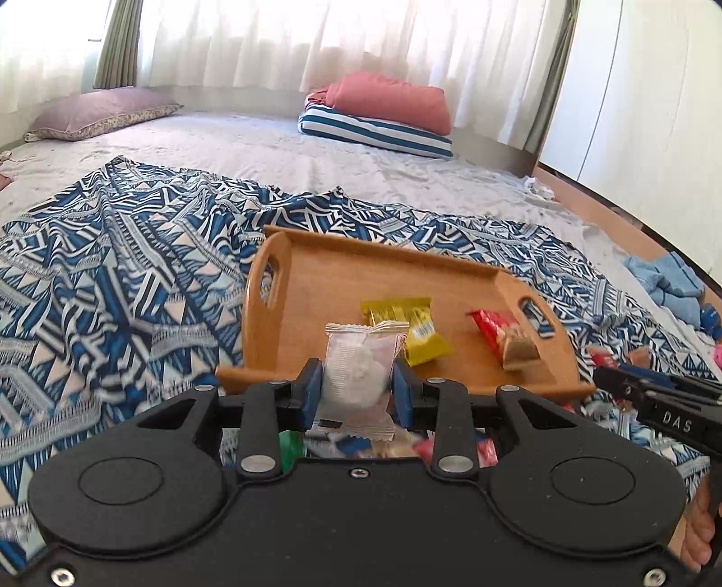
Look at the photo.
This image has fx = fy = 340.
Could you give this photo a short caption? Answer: Gripper holding a small wrapped packet
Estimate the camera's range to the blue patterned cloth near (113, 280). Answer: 27.9 cm
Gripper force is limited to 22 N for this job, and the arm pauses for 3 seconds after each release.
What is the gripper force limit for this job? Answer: 22 N
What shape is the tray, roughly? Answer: Rectangular, with handles at the ends
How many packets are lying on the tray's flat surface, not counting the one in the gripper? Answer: Two
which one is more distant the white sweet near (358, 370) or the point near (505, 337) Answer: The point near (505, 337)
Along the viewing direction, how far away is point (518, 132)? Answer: 161.6 cm
